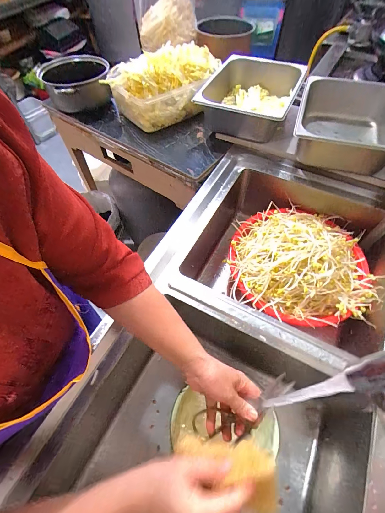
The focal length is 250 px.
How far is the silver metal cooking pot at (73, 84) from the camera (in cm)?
86.7
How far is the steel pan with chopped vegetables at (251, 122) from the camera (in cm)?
76.3
